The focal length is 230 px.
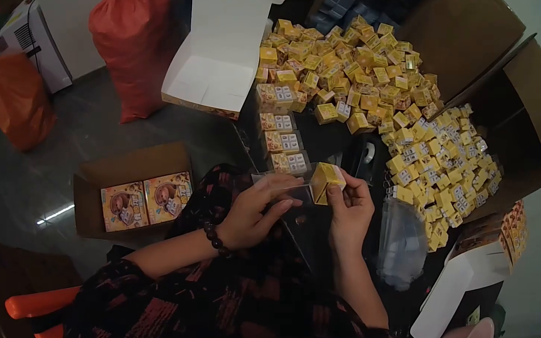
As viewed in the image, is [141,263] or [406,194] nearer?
[141,263]

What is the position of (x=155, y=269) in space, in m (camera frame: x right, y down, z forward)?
(-0.182, 0.162, 0.304)

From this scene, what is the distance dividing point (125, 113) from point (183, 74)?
74.6 centimetres

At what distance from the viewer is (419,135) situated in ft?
1.883

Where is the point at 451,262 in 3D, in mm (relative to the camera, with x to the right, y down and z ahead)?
(581, 314, 518)

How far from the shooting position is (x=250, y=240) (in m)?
0.315

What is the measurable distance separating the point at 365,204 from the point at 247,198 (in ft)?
0.579

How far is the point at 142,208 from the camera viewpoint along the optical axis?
78.3 centimetres

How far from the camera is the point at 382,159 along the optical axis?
60.0 centimetres

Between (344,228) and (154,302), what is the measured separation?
27.1 centimetres

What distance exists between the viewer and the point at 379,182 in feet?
1.904

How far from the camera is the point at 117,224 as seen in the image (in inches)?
28.60

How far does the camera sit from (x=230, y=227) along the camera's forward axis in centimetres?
31.3

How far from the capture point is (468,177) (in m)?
0.515

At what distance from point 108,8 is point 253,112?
72.2 cm

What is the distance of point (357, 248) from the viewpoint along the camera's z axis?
1.053 ft

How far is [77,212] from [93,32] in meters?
0.667

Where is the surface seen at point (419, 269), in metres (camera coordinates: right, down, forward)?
(0.381, 0.269, 0.458)

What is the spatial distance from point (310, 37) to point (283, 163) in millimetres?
411
